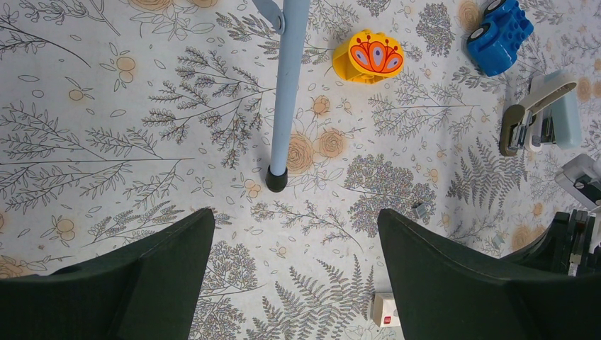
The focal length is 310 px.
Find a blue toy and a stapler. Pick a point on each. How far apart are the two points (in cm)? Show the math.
Blue toy: pixel (495, 40), depth ≈ 34.6 cm
Stapler: pixel (531, 129), depth ≈ 40.2 cm
Offset in the image plane ≈ 12.5 cm
Depth offset = 40.2 - 34.6 = 5.6 cm
Distance = √(offset in the image plane² + depth offset²) = √(12.5² + 5.6²) = 13.7 cm
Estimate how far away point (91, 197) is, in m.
0.231
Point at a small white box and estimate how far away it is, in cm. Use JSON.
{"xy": [385, 314], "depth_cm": 32.3}
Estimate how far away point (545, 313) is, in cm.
5.2
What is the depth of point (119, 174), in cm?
23.8
